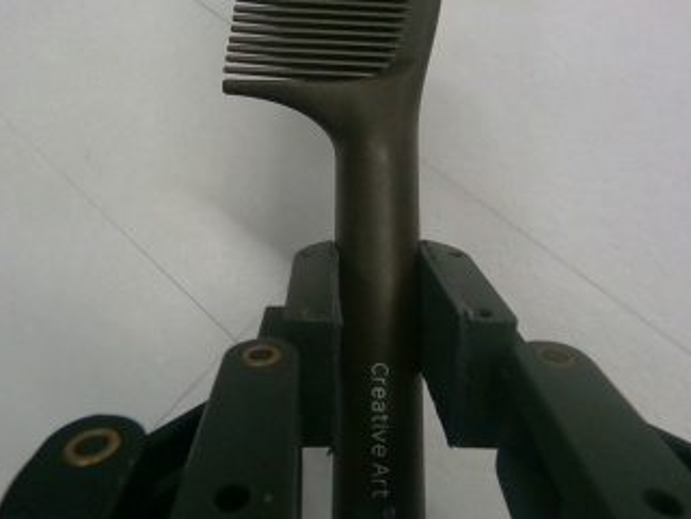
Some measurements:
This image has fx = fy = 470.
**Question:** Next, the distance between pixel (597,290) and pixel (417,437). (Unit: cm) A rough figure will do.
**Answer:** 10 centimeters

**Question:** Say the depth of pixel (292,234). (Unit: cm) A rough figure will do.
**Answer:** 17 centimeters

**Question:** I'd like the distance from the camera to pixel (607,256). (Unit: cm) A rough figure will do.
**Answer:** 16 centimeters

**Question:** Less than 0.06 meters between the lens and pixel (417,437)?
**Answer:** nope

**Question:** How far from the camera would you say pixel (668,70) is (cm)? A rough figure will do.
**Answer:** 18 centimeters

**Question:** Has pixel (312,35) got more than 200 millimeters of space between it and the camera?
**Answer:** nope

